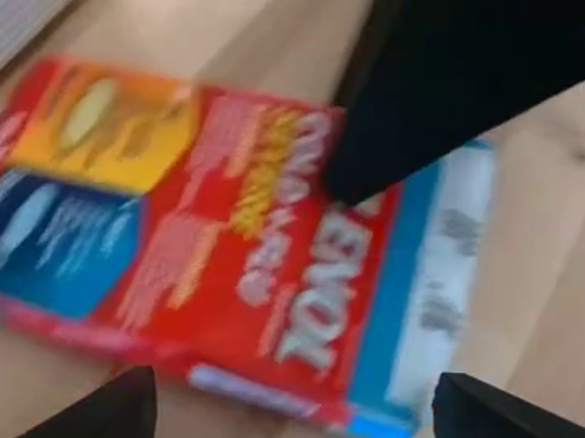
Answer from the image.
The gripper, to aim squarely at the flat red Tylenol box near <194, 228>, must move in the image up.
Measured left/right from the fingertips, the flat red Tylenol box near <194, 228> sits 0.9 inches left.
Looking down the gripper's axis, the fingertips are behind the flat red Tylenol box near <194, 228> by 1.4 inches.
